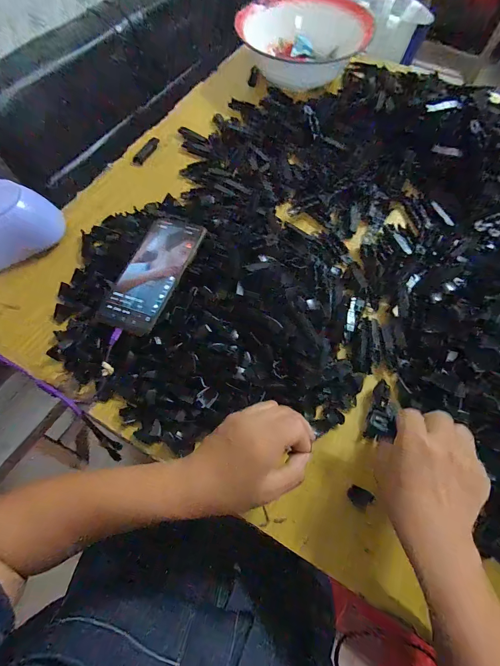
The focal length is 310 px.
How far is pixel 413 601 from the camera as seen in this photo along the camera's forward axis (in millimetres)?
262

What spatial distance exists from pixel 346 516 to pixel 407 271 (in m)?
0.312

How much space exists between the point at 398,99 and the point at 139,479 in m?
0.640

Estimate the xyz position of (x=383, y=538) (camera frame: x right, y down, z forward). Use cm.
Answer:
(12.7, 19.8, 29.0)

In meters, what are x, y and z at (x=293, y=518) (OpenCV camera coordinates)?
(0.043, 0.189, 0.306)

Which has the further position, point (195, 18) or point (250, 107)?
point (195, 18)

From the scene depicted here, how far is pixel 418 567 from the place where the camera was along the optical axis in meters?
0.229

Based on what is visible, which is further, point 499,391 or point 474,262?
point 474,262

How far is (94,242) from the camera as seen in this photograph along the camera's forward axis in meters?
0.434

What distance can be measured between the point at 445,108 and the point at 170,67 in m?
0.962

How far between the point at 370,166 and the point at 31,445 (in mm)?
803

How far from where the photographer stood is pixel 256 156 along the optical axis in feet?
1.699

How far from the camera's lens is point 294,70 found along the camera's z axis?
634mm

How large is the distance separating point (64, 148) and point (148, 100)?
31.5cm

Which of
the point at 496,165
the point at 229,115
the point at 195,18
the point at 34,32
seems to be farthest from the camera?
the point at 195,18

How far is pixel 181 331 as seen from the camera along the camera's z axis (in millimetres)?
352

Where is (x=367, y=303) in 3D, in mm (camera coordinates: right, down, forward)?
(150, -37, 399)

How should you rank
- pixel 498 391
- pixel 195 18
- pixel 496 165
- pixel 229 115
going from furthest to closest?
pixel 195 18 → pixel 229 115 → pixel 496 165 → pixel 498 391

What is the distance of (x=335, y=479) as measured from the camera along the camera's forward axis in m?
0.321

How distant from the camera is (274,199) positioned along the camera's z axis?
1.570 ft

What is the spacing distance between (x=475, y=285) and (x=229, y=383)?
1.089ft

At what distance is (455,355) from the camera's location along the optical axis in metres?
0.344

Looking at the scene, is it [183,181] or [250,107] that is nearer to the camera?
[183,181]
